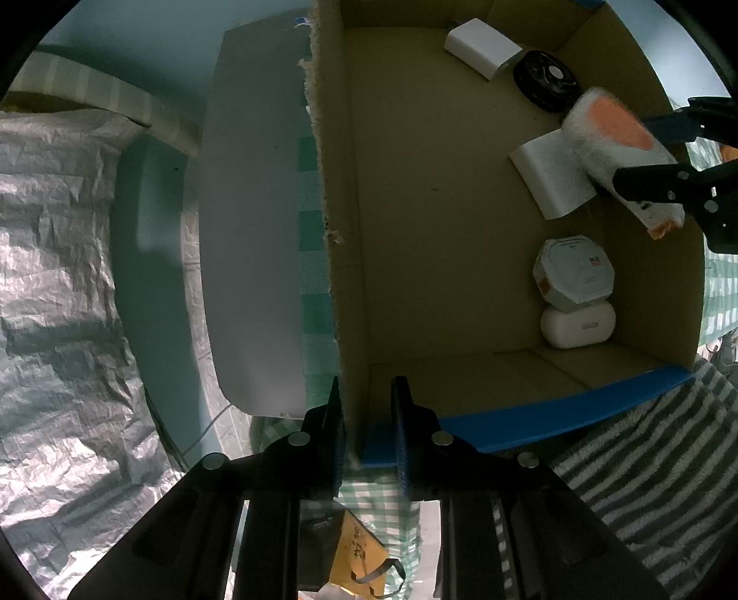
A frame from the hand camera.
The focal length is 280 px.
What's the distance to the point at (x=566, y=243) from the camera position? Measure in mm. 162 millimeters
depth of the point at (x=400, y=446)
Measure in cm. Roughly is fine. 9 centimeters
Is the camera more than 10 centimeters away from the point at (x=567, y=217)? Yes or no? Yes
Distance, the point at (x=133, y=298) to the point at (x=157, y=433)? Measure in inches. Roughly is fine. 9 inches
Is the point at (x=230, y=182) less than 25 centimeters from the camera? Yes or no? Yes
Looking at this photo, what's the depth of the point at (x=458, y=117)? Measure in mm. 169 millimeters
